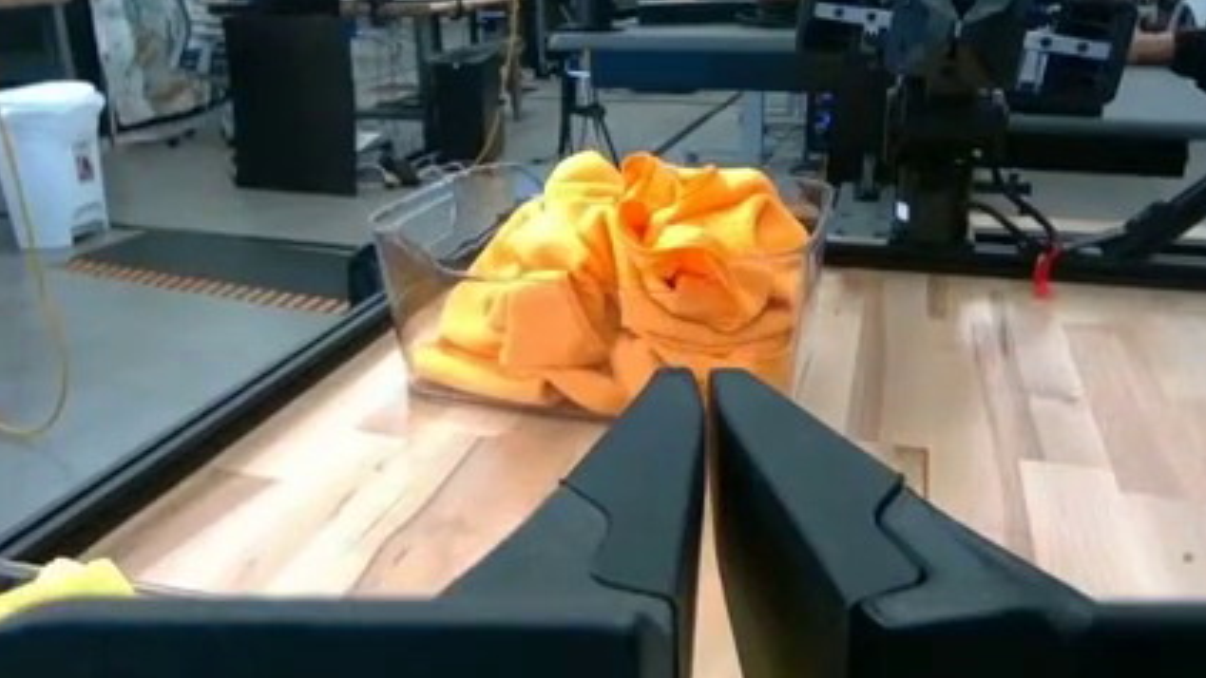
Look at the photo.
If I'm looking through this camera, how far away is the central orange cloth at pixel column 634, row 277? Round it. Its depth is about 19 inches.
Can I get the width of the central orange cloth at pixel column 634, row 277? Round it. 7 inches or so.
